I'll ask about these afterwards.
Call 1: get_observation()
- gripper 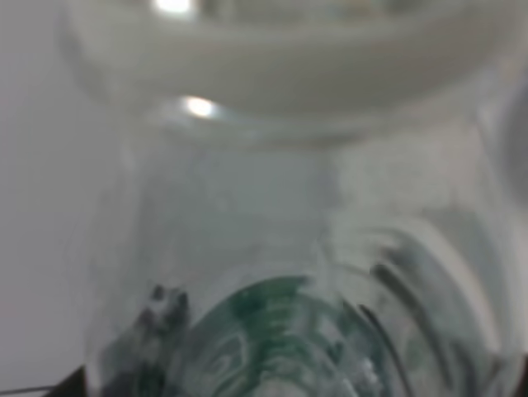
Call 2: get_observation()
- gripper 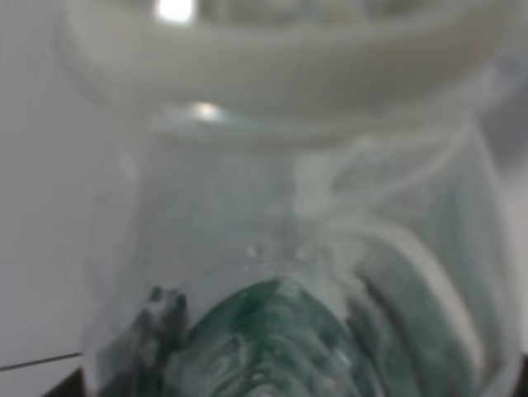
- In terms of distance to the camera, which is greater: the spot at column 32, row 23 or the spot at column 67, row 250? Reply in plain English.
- The farther one is the spot at column 67, row 250.
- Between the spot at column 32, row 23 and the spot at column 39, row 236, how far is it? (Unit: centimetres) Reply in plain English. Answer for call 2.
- 8.3 cm
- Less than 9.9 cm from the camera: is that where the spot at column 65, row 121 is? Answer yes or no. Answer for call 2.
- No.
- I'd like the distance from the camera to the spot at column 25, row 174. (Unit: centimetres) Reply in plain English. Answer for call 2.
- It's roughly 19.6 cm from the lens.
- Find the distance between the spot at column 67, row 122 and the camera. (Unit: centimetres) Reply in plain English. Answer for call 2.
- I'd say 19.2 cm.
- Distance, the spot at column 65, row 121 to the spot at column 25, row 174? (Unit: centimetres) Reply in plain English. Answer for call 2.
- About 2.7 cm, straight-line.
